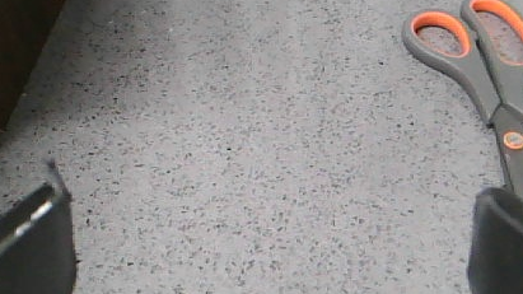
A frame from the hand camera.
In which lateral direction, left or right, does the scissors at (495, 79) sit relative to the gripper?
Right
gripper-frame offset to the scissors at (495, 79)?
0.124 metres to the right; 0.064 metres down; 0.225 metres forward
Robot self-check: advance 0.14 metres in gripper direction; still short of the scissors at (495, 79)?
Yes
